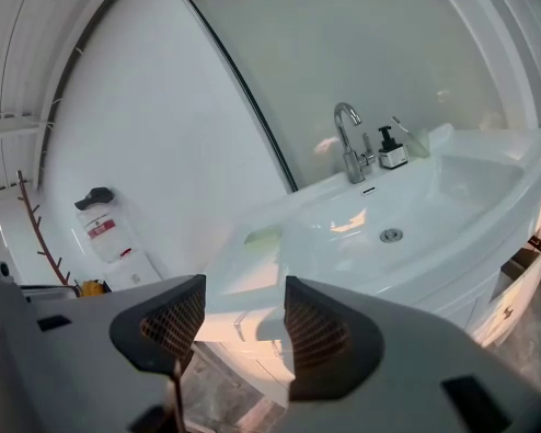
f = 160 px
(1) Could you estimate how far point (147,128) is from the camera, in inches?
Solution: I'd estimate 25.7 inches.
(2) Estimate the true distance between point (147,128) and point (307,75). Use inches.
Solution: Around 33.7 inches, point to point.
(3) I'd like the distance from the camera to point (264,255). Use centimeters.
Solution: Depth: 42.9 centimeters.
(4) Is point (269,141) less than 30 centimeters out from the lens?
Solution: no
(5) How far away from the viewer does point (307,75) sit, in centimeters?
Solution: It's roughly 59.6 centimeters from the lens.
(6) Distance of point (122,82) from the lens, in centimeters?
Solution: Depth: 56.1 centimeters.
